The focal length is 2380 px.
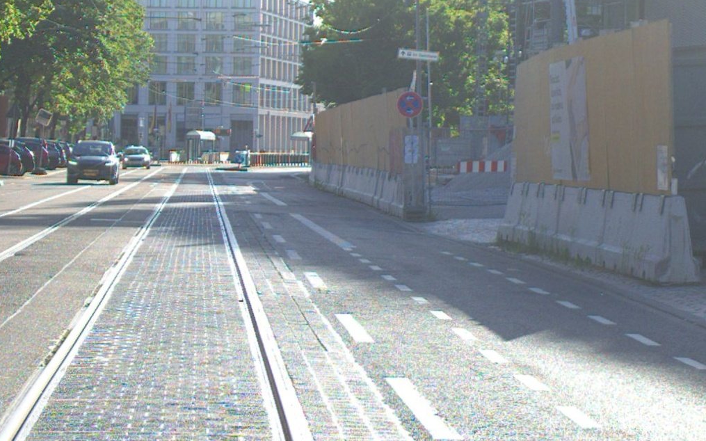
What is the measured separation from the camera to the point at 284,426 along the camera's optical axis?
12.7m

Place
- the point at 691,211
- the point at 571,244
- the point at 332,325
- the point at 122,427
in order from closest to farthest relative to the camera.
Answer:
1. the point at 122,427
2. the point at 332,325
3. the point at 691,211
4. the point at 571,244

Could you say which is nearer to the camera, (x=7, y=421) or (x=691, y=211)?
(x=7, y=421)

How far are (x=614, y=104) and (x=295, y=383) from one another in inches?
696

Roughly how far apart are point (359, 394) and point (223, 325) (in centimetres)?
498

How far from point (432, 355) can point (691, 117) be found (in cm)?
1057

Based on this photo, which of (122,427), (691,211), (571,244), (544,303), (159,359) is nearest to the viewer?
(122,427)

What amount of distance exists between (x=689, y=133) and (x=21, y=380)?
14.1m

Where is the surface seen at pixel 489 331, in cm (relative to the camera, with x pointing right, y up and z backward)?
(112, -91, -1965)

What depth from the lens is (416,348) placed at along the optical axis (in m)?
18.0

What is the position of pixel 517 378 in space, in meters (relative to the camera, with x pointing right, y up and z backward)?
(1.09, -1.04, -15.85)

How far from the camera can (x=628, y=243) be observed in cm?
3081

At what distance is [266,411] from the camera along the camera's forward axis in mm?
13430

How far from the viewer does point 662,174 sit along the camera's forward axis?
2891 centimetres

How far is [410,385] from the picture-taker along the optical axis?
15.3 m

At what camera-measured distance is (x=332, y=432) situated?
12651 mm

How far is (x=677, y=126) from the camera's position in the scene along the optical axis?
2808 centimetres

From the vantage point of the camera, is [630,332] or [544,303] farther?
[544,303]

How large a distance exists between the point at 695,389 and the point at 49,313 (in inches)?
265

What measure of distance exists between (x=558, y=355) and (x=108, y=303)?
219 inches

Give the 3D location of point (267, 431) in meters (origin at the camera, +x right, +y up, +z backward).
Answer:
(-0.46, -1.12, -12.68)

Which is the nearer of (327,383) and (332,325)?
(327,383)

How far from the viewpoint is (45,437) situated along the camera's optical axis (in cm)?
1200
